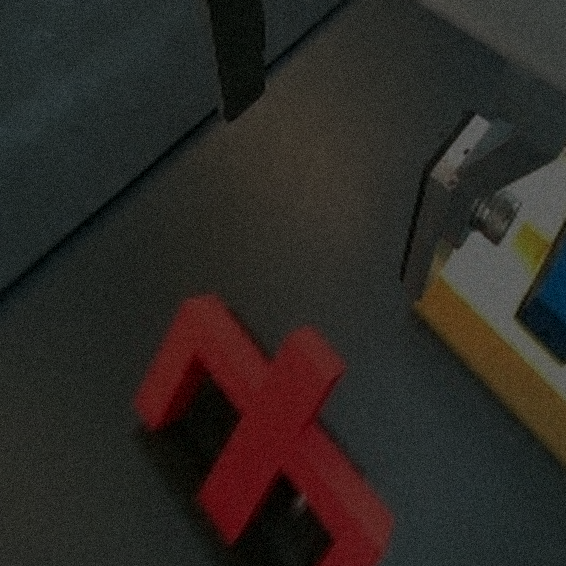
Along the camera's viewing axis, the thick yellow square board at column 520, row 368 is 29 centimetres out.
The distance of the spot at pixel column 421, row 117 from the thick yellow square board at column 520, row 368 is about 22 centimetres.
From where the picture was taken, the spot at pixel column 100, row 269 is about 35 centimetres away.
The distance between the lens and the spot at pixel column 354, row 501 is 24 centimetres.
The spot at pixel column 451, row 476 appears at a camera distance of 31 centimetres.
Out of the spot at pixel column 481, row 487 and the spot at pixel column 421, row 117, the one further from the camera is the spot at pixel column 421, row 117.
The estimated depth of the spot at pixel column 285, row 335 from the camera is 34 centimetres.
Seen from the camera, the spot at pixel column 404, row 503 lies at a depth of 30 centimetres.
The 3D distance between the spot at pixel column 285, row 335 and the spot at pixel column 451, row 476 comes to 14 centimetres.
